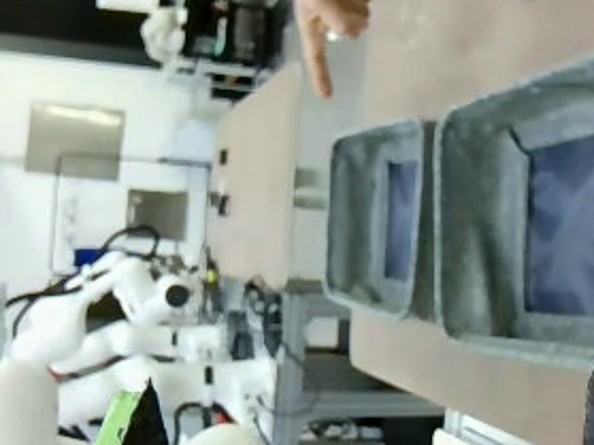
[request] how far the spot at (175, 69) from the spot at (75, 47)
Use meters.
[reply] Straight line: 1.01 m.
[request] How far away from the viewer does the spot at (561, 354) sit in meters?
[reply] That's 0.55 m.
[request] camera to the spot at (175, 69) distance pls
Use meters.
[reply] Roughly 5.52 m from the viewpoint.
